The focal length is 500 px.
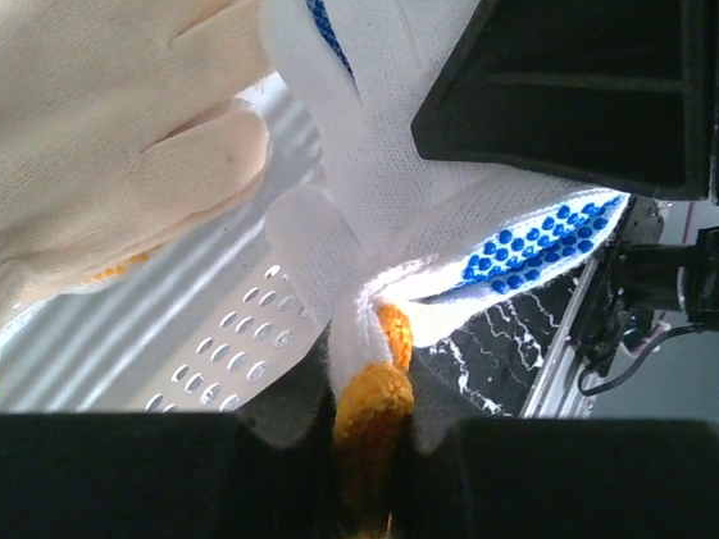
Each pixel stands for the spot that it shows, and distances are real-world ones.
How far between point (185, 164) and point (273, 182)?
0.063 m

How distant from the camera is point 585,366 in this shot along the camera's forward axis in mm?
459

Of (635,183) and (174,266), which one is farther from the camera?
(174,266)

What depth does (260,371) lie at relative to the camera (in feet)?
0.820

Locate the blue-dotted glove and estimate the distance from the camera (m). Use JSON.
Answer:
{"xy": [391, 213], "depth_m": 0.144}

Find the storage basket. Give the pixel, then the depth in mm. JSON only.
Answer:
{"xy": [223, 341], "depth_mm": 239}

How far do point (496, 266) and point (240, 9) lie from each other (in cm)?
15.3

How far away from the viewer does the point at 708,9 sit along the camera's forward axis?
0.077 meters

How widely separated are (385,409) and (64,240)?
0.144m

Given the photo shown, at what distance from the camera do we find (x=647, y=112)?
3.90 inches

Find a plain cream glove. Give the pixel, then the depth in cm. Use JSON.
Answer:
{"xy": [98, 110], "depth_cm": 17.7}

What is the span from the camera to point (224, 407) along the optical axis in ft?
0.790

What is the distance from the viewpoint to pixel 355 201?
0.152 m

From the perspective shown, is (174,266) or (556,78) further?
(174,266)

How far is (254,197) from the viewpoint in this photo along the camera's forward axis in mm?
248

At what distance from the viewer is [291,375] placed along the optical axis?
0.328ft

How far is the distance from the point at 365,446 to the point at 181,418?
5.1cm

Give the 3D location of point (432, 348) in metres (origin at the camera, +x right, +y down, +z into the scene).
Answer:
(0.049, 0.053, 0.335)

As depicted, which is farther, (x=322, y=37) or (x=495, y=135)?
(x=322, y=37)

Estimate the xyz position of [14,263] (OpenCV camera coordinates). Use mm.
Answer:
(-109, -2, 159)
